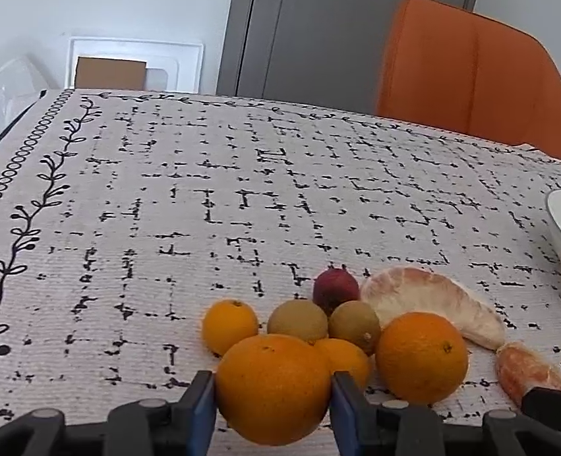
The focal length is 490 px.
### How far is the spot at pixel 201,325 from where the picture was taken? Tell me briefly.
The spot at pixel 201,325 sits 22.1 centimeters from the camera.

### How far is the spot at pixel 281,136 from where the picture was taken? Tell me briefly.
The spot at pixel 281,136 sits 43.8 centimeters from the camera.

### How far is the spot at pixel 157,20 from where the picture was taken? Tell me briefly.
The spot at pixel 157,20 sits 152.9 centimeters from the camera.

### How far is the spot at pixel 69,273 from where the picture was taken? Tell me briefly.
The spot at pixel 69,273 sits 22.9 centimeters from the camera.

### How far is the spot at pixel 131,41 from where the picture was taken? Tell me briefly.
The spot at pixel 131,41 sits 153.6 centimeters from the camera.

